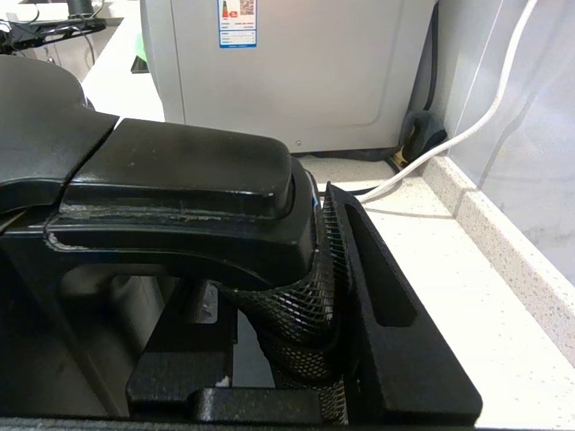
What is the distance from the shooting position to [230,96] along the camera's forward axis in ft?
1.631

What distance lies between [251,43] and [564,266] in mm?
397

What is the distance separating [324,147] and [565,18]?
0.296 m

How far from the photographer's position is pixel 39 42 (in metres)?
1.264

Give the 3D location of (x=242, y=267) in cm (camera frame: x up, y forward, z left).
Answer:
(-1.0, 7.1, 0.8)

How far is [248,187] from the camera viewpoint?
0.224 ft

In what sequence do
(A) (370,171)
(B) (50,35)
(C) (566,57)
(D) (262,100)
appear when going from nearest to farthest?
(C) (566,57)
(D) (262,100)
(A) (370,171)
(B) (50,35)

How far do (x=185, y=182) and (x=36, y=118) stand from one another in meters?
0.044

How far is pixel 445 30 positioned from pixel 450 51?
32 mm

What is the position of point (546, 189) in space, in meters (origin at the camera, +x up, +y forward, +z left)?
(0.025, 0.393, -0.247)

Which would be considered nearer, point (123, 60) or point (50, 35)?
point (123, 60)

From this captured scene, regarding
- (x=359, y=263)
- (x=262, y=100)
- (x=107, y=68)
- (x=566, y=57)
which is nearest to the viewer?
(x=359, y=263)

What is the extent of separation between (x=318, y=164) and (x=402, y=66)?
0.171 metres

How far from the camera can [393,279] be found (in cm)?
9.1

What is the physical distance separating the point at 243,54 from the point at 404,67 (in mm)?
212

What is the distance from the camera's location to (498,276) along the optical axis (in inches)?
17.42

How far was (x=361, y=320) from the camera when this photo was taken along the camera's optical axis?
0.261ft

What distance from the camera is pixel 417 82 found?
546mm

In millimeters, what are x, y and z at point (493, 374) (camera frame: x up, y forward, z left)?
(-140, 356, -180)

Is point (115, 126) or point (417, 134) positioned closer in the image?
point (115, 126)

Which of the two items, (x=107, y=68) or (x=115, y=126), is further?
(x=107, y=68)

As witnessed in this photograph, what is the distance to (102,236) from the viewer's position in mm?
68

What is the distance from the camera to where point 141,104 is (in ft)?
2.496
